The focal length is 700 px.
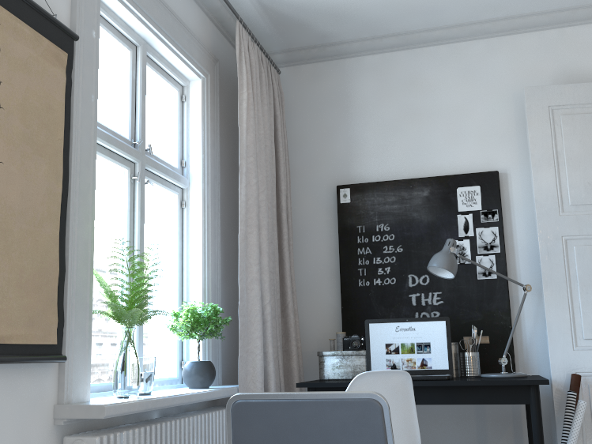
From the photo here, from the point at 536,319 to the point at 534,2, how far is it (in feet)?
5.85

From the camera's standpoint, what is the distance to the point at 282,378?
3.72m

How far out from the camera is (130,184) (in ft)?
10.0

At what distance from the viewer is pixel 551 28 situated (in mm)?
4166

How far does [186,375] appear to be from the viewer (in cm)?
317

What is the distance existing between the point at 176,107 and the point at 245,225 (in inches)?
28.8

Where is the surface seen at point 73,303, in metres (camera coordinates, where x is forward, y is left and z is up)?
(2.35, 0.75, -0.28)

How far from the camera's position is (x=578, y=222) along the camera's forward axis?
3.81 meters

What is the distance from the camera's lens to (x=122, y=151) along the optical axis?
2.96 meters

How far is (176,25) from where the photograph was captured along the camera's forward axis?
11.1 ft

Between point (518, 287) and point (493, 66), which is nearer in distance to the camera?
point (518, 287)

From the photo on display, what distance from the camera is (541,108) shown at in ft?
13.0

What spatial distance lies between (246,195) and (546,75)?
1.94 metres

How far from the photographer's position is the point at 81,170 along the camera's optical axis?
2.46 meters

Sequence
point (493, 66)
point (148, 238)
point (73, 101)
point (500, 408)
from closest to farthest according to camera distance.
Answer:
point (73, 101), point (148, 238), point (500, 408), point (493, 66)

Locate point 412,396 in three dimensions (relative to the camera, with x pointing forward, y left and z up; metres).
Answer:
(2.89, -0.48, -0.71)

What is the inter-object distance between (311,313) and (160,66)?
67.9 inches

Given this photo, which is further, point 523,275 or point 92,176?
point 523,275

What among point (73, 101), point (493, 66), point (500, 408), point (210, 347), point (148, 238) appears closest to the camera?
point (73, 101)

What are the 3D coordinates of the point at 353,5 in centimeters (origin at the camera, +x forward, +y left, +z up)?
(395, -32, 122)

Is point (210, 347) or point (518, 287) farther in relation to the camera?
point (518, 287)

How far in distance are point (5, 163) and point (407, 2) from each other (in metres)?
2.64

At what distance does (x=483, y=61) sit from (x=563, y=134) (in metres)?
0.69
